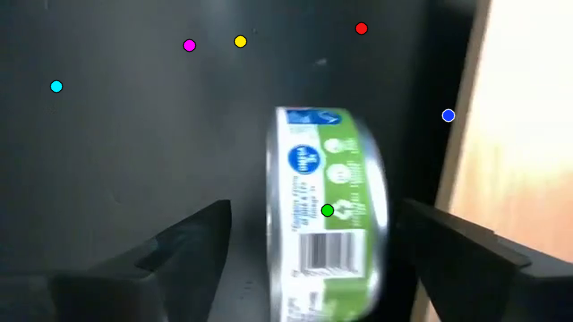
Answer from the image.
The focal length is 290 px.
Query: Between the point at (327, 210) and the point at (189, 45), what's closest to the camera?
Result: The point at (327, 210)
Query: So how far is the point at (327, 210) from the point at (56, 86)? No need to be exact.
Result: ~19cm
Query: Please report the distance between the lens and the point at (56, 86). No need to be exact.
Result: ~18cm
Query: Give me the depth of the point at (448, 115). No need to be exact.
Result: ~19cm
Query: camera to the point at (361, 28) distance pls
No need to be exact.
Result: ~20cm
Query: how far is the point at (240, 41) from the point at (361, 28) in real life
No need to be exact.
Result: ~8cm
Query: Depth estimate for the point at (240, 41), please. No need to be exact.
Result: ~19cm
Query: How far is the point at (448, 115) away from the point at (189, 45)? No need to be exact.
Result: ~17cm
